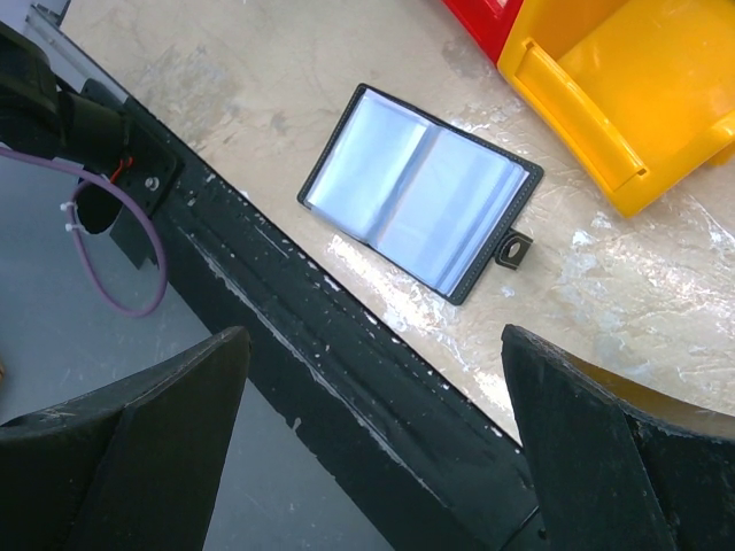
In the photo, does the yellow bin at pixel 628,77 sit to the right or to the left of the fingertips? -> right
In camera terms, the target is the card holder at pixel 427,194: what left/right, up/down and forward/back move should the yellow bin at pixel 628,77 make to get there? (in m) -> left by 0.111m / down by 0.059m / forward by 0.047m
